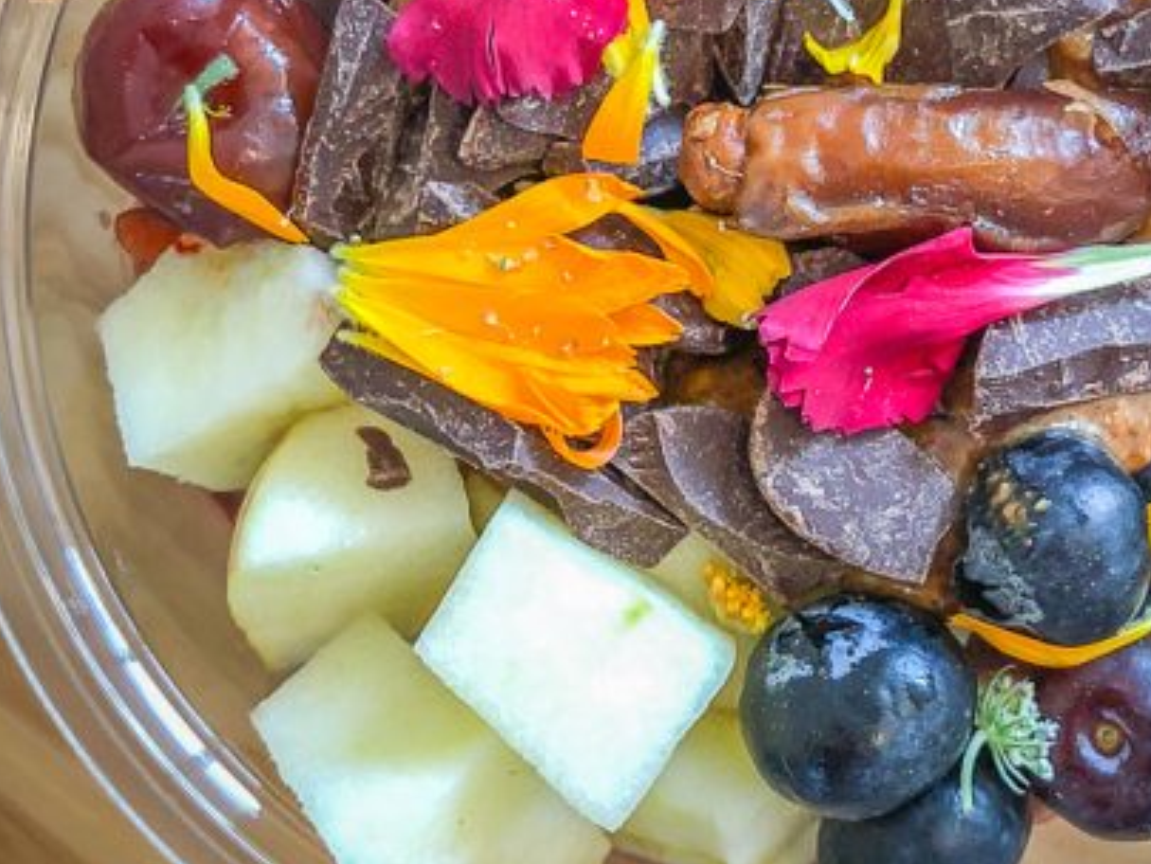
1. Roughly how long would you say the dark chocolate chunk at (510, 459) is? Measure in centimeters.
3.2
2. From where this photo was taken, how far away is the dark chocolate chunk at (510, 459)? Measure in centimeters.
25.6
3. Guess how far the dark cherry at (174, 58) is from the lens. Measure in centimeters.
25.8
4. Estimate depth: the clear plastic bowl at (160, 547). Measure in centimeters.
28.7
